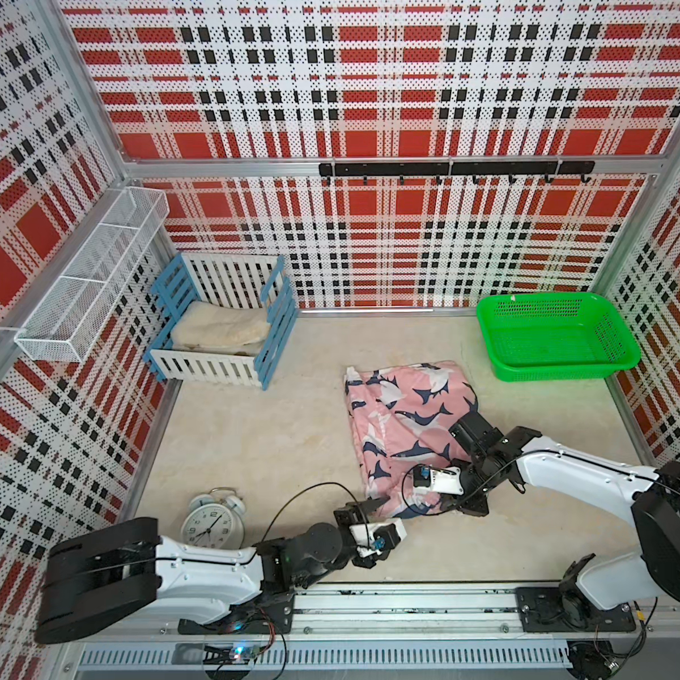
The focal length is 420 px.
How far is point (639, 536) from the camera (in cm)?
45.8
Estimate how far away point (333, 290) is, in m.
1.254
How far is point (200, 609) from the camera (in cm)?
59.2
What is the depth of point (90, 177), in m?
0.838
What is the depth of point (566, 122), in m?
0.859
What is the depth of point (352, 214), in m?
1.043
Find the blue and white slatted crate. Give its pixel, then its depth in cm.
(221, 315), 117.5 cm
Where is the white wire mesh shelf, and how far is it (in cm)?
(67, 318), 70.5 cm
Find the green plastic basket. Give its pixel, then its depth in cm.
(551, 336), 119.5 cm
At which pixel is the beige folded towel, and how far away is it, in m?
(200, 324), 1.140 m
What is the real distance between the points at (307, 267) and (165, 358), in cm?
44.7
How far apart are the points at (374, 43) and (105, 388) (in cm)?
86.5
